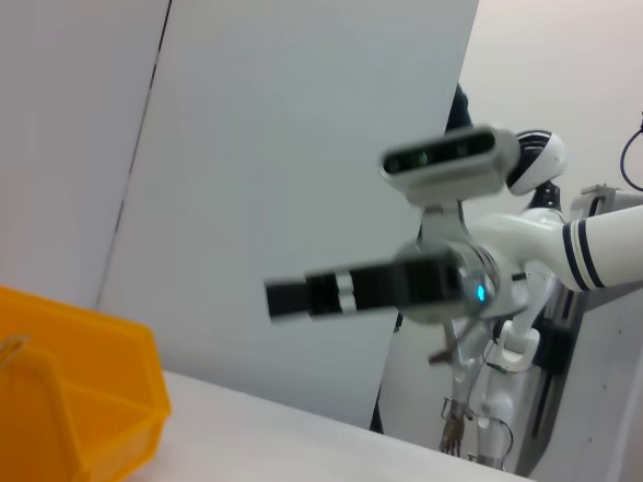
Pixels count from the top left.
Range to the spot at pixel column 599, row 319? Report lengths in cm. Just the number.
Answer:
192.7
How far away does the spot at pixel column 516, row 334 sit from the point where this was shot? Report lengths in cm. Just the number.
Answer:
182.7
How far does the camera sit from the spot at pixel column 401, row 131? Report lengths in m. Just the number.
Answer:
0.875
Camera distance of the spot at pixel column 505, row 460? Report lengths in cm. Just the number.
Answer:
196.5
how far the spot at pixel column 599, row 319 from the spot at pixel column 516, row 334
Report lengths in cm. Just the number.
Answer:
28.1
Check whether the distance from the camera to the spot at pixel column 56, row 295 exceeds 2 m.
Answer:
Nope.
